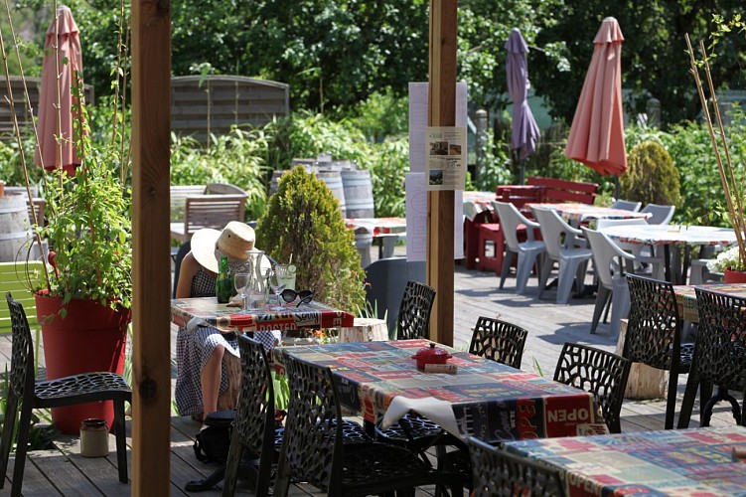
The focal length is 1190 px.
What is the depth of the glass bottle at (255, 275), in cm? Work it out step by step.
Opposite edges: (257, 249), (253, 309)
Actual span: about 28.1 cm
Span in the image = sqrt((257 - 253)^2 + (309 - 249)^2) = 60 px
Distance from the camera = focal length * actual span / span in the image = 1190 * 28.1 / 60 = 557.3 cm
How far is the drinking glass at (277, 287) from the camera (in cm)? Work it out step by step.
Opposite edges: (275, 267), (274, 306)
Actual span: about 18.6 cm
Span in the image = sqrt((275 - 274)^2 + (306 - 267)^2) = 39 px
Distance from the camera = focal length * actual span / span in the image = 1190 * 18.6 / 39 = 567.5 cm
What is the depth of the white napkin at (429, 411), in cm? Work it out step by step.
Opposite edges: (381, 421), (459, 430)
Actual span: about 24.2 cm
Span in the image = sqrt((459 - 381)^2 + (430 - 421)^2) = 79 px
Distance from the camera = focal length * actual span / span in the image = 1190 * 24.2 / 79 = 364.5 cm
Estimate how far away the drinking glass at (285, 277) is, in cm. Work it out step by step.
Opposite edges: (281, 264), (281, 291)
Actual span: about 12.6 cm
Span in the image = 291 - 264 = 27 px
Distance from the camera = focal length * actual span / span in the image = 1190 * 12.6 / 27 = 555.3 cm
